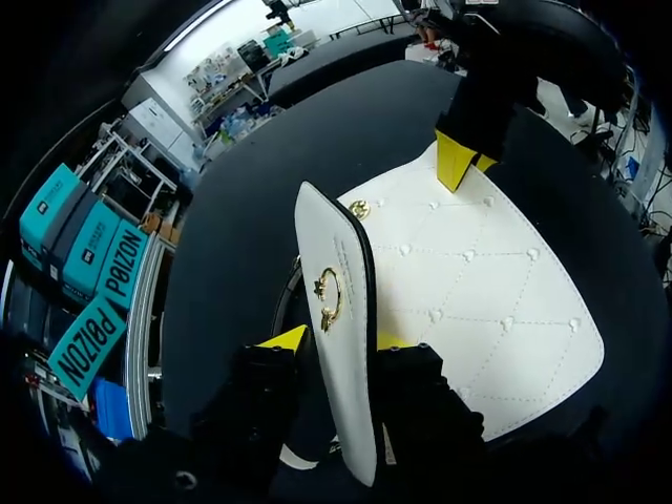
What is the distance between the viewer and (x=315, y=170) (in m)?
0.302

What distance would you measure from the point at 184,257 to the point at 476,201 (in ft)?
1.573

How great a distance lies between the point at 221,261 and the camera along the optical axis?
0.303m

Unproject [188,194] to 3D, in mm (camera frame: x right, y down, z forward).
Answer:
(-2356, -891, 2927)

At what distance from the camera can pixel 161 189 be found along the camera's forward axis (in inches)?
105.36

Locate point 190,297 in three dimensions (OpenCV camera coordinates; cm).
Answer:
(-23.6, 7.7, 30.2)

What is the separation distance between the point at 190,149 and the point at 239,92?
1.396 meters

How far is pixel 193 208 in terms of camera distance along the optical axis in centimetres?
48.5

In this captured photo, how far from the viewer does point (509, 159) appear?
0.567 ft

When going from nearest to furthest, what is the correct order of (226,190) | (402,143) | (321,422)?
(321,422) < (402,143) < (226,190)

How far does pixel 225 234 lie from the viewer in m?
0.334

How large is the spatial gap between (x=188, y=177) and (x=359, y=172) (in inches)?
137.92

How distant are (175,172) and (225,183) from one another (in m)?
3.514

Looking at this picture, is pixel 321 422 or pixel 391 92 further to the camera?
pixel 391 92

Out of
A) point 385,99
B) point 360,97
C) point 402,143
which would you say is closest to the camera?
point 402,143

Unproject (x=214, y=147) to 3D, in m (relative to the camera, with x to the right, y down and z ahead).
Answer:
(-2.099, -1.788, 3.161)

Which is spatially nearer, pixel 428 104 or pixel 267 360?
pixel 267 360

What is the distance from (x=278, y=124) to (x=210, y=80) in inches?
170.83

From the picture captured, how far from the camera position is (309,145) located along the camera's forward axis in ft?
1.149

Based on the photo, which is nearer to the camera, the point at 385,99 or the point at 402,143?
the point at 402,143

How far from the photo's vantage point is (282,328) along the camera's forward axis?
20.1cm

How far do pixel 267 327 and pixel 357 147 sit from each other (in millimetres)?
255

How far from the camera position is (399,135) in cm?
26.2
